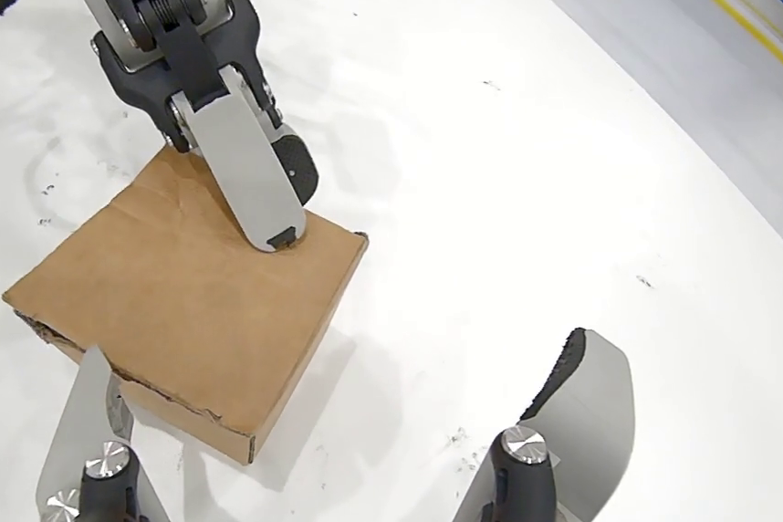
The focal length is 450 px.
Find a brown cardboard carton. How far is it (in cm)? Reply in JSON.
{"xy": [210, 328], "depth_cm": 14.3}
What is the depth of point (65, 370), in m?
0.202
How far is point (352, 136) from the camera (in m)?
0.285
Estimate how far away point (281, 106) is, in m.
0.287
